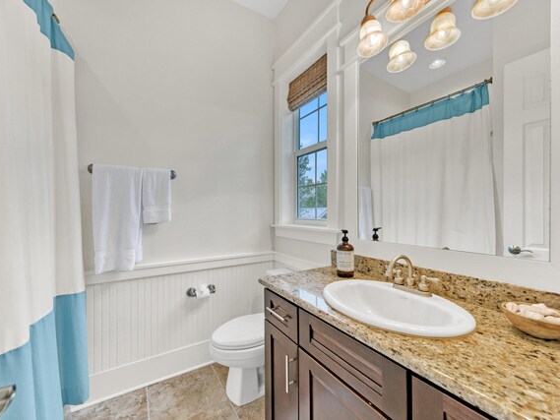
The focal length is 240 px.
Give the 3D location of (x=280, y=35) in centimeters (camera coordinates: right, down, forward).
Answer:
(1, -153, 207)

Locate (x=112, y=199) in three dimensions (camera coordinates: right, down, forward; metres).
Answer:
(-1.06, -0.07, 1.48)

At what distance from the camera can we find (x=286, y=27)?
1993 millimetres

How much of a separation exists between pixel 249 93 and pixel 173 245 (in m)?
1.40

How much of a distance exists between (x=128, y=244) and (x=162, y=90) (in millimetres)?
1111

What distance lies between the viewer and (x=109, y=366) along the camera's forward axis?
1516 mm

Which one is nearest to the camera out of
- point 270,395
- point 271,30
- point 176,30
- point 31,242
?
point 31,242

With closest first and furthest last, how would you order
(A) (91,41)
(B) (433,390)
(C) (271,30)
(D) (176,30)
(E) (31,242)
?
(B) (433,390), (E) (31,242), (A) (91,41), (D) (176,30), (C) (271,30)

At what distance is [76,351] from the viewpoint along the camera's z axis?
1232mm

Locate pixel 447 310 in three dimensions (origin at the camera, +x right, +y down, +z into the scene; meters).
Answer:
(0.56, 0.33, 0.80)

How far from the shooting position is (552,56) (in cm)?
75

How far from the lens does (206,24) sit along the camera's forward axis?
1.86 metres

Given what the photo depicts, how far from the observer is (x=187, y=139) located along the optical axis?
1.77 meters

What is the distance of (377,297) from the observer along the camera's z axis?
103 cm

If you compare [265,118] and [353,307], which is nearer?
[353,307]

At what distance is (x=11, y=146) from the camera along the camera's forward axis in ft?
2.53

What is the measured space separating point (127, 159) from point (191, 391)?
1620 millimetres

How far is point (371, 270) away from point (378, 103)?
0.89 metres

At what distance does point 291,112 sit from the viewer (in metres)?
2.14

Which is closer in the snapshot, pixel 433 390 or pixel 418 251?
pixel 433 390

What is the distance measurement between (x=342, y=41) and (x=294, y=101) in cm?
63

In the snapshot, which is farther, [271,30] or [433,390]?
[271,30]

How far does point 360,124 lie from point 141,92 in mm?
1482
